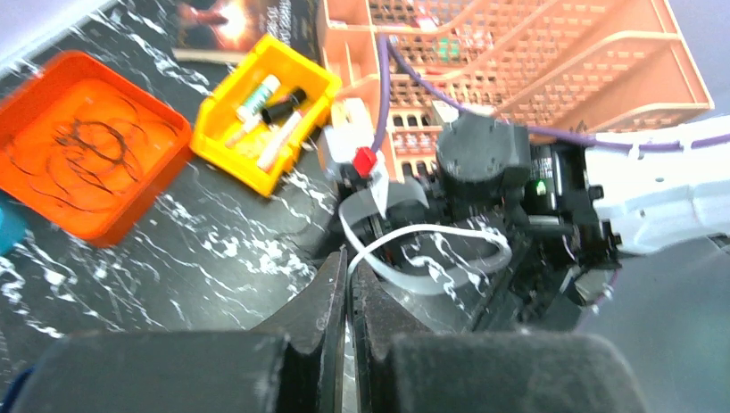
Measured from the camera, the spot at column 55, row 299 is forty-three centimetres away.
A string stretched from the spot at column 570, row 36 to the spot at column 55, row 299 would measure seventy centimetres.
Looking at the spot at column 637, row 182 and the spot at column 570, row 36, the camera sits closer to the spot at column 637, row 182.
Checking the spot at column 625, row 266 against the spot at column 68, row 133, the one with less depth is the spot at column 68, row 133.
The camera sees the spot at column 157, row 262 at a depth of forty-seven centimetres.
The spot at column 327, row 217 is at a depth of fifty-four centimetres.
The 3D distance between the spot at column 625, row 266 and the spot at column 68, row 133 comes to eighty-four centimetres.
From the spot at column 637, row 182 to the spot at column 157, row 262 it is fifty-one centimetres.
